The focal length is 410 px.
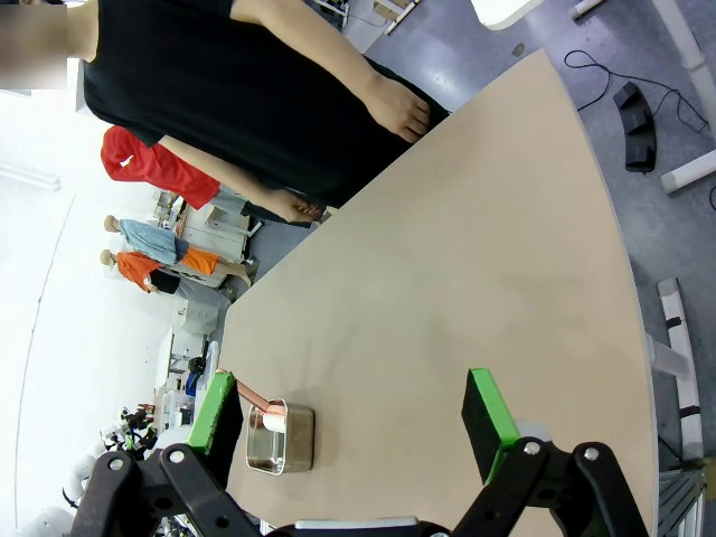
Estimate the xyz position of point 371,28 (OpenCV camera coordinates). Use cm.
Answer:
(11.8, -223.9, 321.2)

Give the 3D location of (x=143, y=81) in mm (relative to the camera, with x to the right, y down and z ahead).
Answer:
(-348, -313, 537)

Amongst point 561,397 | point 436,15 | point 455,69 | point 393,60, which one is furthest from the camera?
point 393,60

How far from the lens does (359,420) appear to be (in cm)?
53.4

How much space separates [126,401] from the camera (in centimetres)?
395.5

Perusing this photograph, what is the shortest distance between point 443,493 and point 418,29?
2929mm

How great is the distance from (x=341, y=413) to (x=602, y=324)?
0.400 metres

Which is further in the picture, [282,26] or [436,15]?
[436,15]

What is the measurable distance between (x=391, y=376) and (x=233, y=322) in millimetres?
797

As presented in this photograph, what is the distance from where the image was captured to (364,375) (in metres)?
0.553

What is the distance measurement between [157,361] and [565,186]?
483.8 centimetres

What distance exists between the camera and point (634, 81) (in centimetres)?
106.1

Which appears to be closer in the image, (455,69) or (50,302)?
(455,69)

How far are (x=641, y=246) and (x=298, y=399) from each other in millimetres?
1050

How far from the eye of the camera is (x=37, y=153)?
138.77 inches

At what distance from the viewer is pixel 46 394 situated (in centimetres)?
331.5

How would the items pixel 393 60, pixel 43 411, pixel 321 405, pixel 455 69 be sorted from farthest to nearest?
pixel 43 411
pixel 393 60
pixel 455 69
pixel 321 405

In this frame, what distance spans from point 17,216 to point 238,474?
455.5cm

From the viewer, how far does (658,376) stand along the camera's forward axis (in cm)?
86.6

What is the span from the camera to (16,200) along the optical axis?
3394 mm

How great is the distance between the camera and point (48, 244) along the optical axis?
362.0 cm

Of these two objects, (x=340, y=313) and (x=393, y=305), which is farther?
(x=340, y=313)

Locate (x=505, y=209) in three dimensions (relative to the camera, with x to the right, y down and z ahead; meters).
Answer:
(0.157, -0.070, 0.414)
